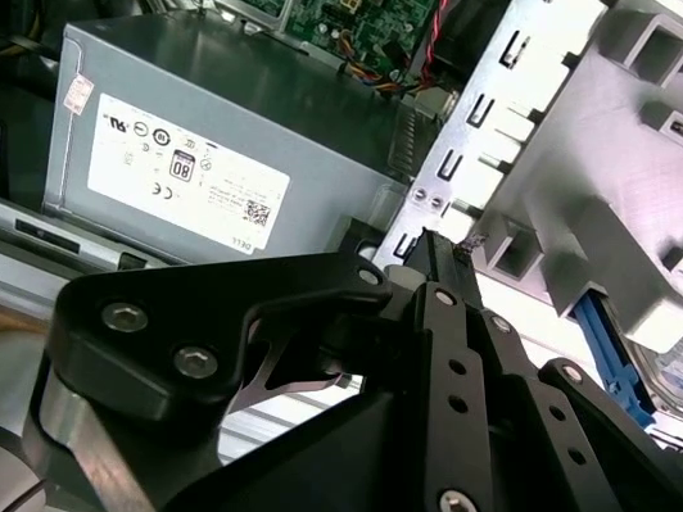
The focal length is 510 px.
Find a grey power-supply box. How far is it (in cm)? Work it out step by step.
Pixel: (211, 144)
Opposite edges: (55, 120), (386, 161)
Size in pixels = sqrt((386 - 55)**2 + (161 - 120)**2) = 334 px
Real size ~ 13.2 cm
Depth = focal length * real size / size in pixels = 510 * 13.2 / 334 = 20.2 cm
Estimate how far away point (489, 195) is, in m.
0.373
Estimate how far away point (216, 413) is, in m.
0.072
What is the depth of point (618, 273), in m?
0.295
